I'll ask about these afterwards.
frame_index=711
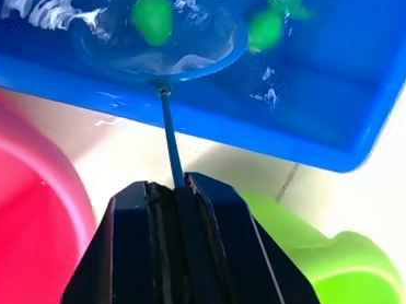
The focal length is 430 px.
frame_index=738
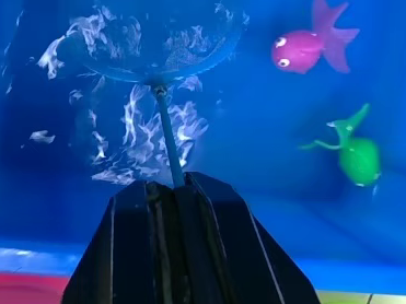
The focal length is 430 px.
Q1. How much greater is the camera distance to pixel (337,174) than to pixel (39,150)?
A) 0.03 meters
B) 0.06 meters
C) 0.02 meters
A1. B

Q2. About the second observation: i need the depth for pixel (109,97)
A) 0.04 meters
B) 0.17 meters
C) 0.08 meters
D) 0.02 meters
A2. B

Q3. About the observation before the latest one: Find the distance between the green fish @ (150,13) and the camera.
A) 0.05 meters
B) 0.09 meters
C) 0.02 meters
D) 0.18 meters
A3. D

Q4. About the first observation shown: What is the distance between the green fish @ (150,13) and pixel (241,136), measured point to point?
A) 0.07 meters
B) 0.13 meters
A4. A

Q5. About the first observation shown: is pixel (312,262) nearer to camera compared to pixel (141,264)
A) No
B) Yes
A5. A

